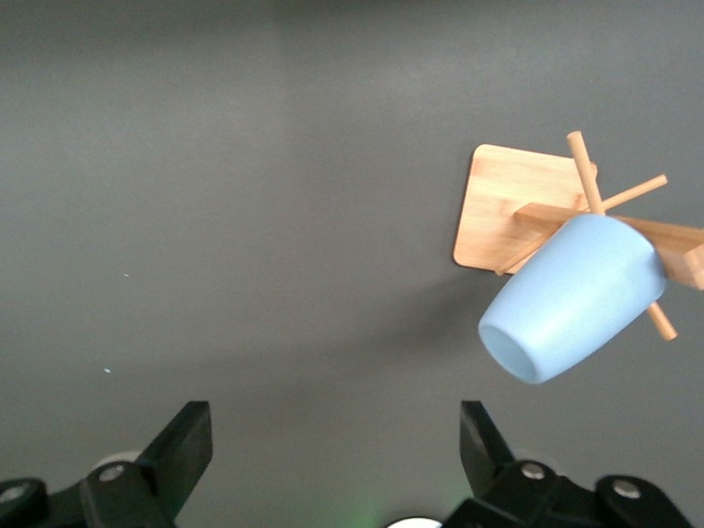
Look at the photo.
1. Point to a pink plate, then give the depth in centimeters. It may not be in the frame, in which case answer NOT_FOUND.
NOT_FOUND
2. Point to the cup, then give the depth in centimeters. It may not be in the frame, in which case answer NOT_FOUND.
572,298, 26.4 cm
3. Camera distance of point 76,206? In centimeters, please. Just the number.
60.3
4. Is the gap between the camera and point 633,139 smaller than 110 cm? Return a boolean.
True
